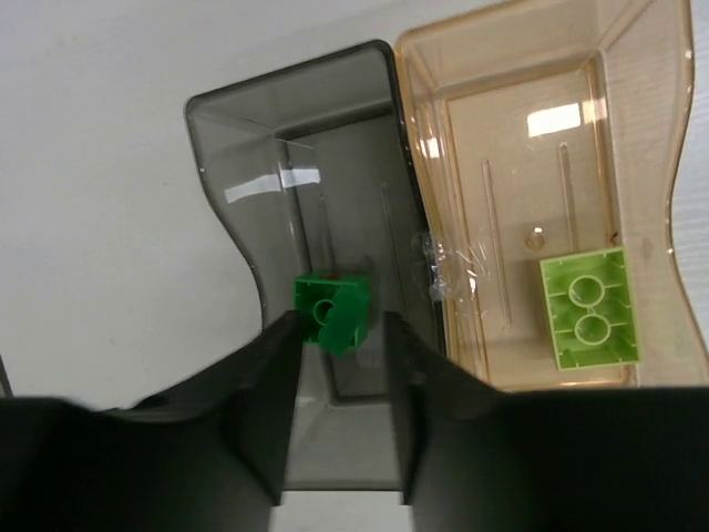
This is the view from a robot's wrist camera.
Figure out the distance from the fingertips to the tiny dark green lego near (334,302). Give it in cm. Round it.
Roughly 5 cm
